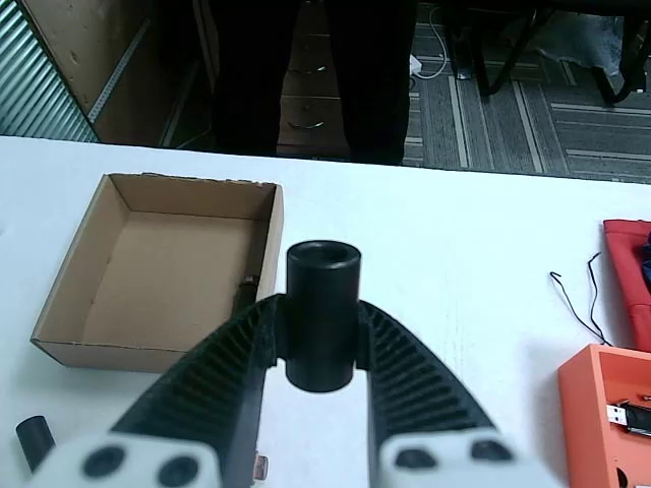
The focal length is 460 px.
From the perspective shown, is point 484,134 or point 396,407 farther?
point 484,134

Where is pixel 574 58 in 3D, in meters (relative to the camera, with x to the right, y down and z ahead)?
(0.821, -0.638, 1.578)

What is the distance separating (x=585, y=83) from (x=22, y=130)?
161.1 centimetres

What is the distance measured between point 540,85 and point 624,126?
28.3 centimetres

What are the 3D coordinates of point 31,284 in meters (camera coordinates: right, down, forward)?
(-0.253, 0.033, 0.382)

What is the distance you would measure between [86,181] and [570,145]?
52.65 inches

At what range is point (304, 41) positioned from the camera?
3.595 feet

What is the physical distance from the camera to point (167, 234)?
0.410m

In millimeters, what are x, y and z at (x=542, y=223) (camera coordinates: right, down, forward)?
(192, -20, 426)

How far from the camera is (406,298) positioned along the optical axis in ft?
1.250

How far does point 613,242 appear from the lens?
405 millimetres

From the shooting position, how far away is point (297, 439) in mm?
319

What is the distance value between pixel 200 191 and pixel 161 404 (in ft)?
1.047

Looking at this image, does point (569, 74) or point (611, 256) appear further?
point (569, 74)

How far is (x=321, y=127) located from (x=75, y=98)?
1.993 ft

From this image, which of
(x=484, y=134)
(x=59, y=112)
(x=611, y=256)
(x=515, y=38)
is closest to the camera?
(x=611, y=256)

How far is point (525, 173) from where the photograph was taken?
1.314 metres

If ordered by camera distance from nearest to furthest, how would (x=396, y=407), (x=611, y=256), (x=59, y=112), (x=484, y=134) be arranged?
(x=396, y=407) → (x=611, y=256) → (x=59, y=112) → (x=484, y=134)

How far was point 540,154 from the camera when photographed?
1352 millimetres

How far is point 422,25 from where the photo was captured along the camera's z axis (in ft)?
5.642

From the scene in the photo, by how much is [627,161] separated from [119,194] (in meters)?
1.416

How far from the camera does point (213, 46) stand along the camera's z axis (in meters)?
1.095
